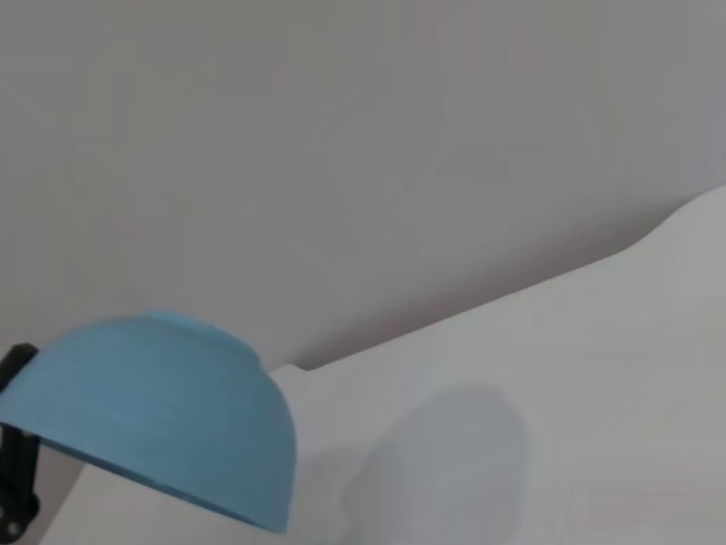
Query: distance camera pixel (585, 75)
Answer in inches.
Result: Estimated at 16.1 inches.
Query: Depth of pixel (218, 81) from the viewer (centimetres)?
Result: Around 46.5 centimetres.
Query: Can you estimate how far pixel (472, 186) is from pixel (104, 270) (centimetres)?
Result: Roughly 35.2 centimetres in a straight line.
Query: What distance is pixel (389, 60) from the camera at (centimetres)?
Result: Pixel (389, 60) sits about 42.8 centimetres away.
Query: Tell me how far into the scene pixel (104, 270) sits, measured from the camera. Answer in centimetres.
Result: Close to 64.2 centimetres.
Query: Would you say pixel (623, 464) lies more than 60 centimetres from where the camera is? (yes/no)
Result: no
